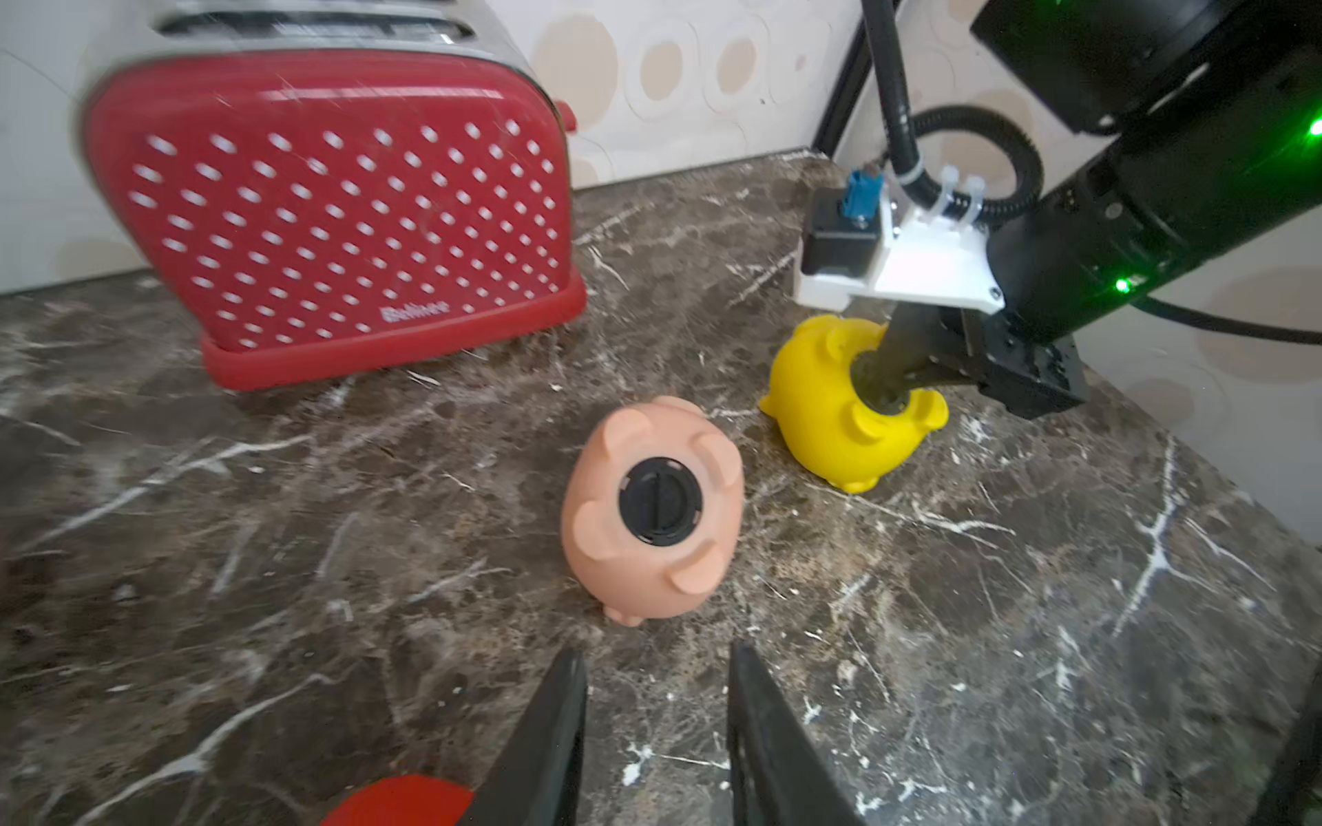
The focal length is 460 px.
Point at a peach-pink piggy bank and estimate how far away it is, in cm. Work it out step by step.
Location: (654, 500)
Endpoints: (568, 490), (737, 533)
Apparent size = √((737 - 568)² + (533 - 490)²) = 174 px
Actual size ≈ 9.1 cm
Depth = focal length × actual size / apparent size = 460 × 9.1 / 174 = 24.1 cm
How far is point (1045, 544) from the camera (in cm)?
37.4
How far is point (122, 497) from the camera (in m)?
0.288
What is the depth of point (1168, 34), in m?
0.147
